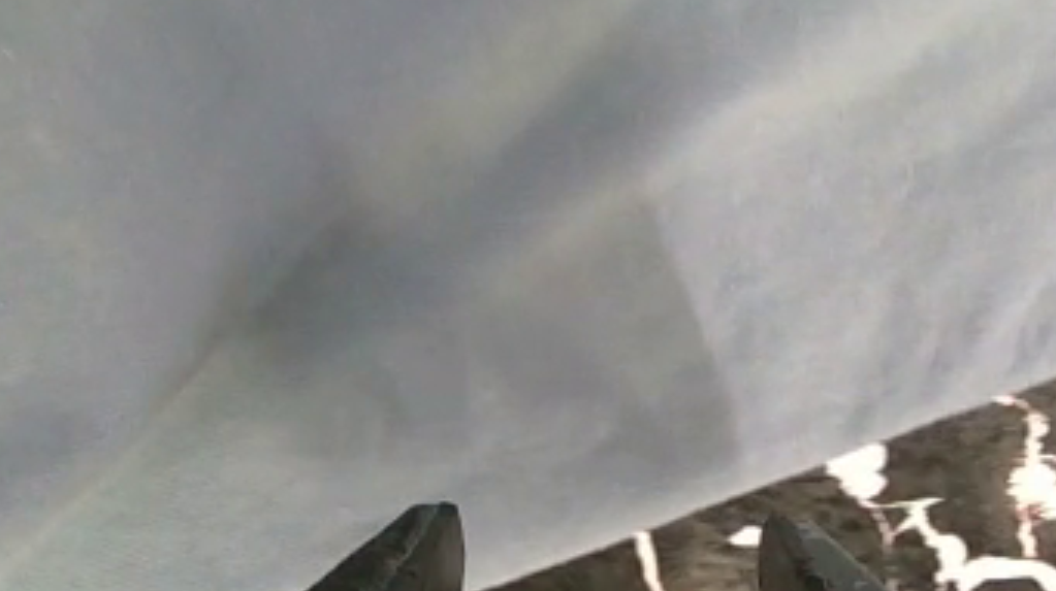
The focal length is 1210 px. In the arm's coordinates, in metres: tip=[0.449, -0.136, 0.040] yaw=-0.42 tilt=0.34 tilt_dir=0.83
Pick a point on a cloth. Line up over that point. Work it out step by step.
Cloth: pixel (252, 91)
Going straight down, the gripper lands at: (591, 428)
Offset right in the picture ≈ -0.040 m
Offset up in the picture ≈ 0.050 m
Picture right, in the arm's axes = (cos(yaw), sin(yaw)) = (cos(-0.42), sin(-0.42)) = (0.913, -0.408)
Picture up, in the arm's axes = (-sin(yaw), cos(yaw)) = (0.408, 0.913)
Move = offset right × picture right + offset up × picture up = -0.040 × (0.913, -0.408) + 0.050 × (0.408, 0.913) = (-0.016, 0.062) m
Target = tip + move = (0.449, -0.136) + (-0.016, 0.062) = (0.433, -0.074) m
Length of the move = √((-0.016)² + 0.062²) = 0.064 m
Lined up before moving (within 0.02 m)? 0.064 ≥ 0.02, so no
